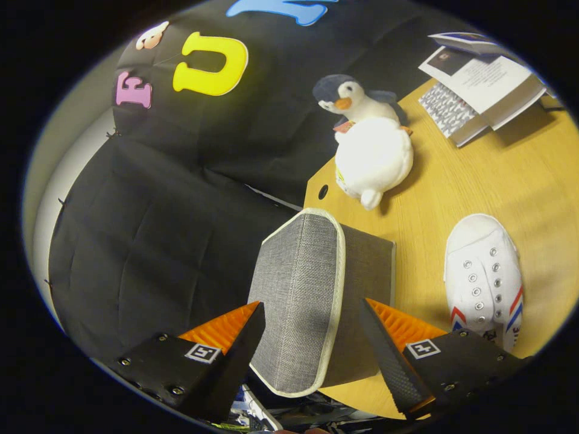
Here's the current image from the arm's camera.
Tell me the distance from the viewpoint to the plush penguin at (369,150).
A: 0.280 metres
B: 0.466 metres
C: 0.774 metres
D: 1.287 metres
A
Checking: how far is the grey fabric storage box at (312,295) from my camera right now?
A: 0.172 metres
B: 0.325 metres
A
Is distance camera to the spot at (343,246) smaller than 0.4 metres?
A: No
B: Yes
B
